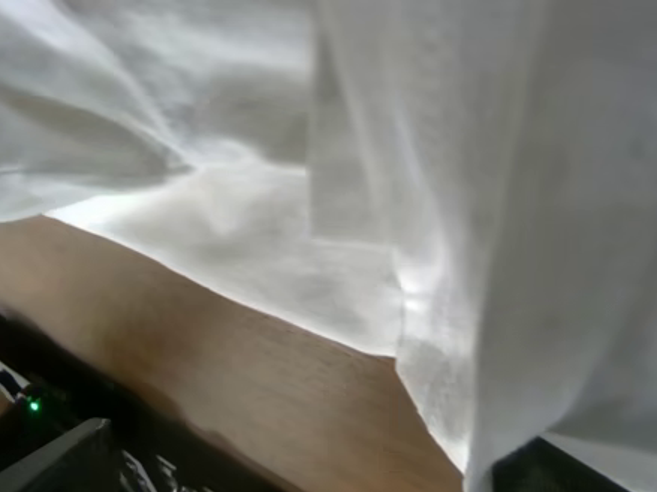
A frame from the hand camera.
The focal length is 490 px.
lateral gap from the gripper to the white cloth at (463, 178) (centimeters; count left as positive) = -3.2
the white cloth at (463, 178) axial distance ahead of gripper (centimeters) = 2.3
